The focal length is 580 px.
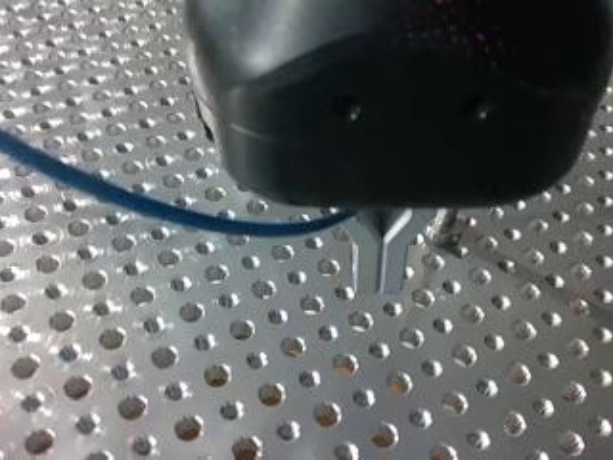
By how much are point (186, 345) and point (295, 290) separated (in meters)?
0.046

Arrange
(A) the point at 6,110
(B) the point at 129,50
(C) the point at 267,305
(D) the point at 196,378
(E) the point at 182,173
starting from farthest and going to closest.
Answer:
(B) the point at 129,50 > (A) the point at 6,110 > (E) the point at 182,173 > (C) the point at 267,305 > (D) the point at 196,378

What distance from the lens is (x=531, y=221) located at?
0.262 metres

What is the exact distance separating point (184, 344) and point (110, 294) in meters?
0.036

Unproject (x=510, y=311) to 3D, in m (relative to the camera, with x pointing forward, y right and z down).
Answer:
(0.227, 0.081, 0.032)

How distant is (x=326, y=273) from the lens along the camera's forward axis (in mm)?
240

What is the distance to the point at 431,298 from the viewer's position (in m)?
0.230

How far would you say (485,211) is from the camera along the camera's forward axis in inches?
10.35

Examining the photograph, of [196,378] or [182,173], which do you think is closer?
[196,378]

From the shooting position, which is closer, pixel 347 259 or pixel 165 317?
pixel 165 317

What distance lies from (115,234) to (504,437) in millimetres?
166

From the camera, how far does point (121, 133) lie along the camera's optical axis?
0.285 m

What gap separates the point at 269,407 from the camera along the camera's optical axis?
195 mm

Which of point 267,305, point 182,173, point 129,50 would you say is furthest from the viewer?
point 129,50

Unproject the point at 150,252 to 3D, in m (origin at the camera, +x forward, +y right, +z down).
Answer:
(0.235, -0.062, 0.009)

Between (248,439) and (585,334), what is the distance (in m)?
0.134

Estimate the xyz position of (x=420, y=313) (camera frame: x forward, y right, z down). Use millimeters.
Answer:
(223, 44, 32)

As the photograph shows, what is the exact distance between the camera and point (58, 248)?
234 mm

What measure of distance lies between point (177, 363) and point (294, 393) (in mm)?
42

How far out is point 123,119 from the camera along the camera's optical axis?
0.949 ft

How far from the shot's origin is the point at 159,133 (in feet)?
0.933

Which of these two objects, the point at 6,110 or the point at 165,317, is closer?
the point at 165,317

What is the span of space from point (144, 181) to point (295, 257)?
0.257 feet
